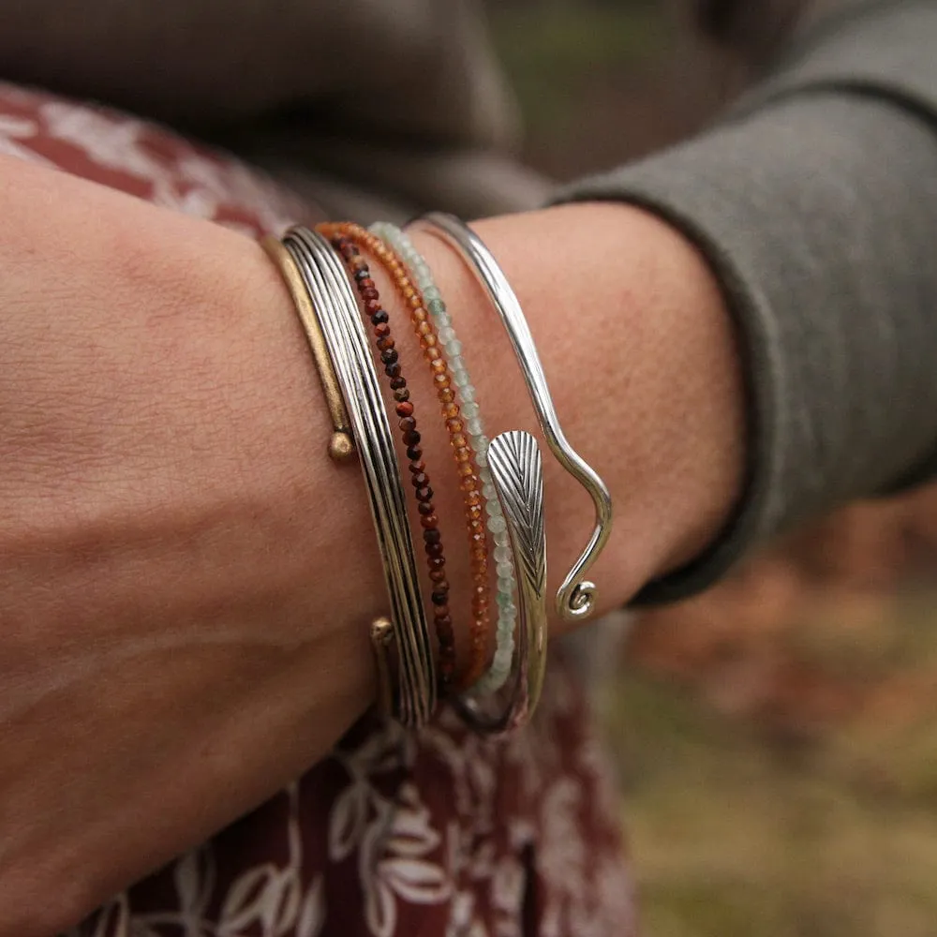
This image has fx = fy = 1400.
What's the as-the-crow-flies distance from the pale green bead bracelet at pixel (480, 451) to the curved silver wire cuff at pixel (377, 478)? Straight line: 1.3 centimetres.
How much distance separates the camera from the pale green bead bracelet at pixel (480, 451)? Maybe 17.1 centimetres.
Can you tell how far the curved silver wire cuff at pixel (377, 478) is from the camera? That's 16.8 centimetres.
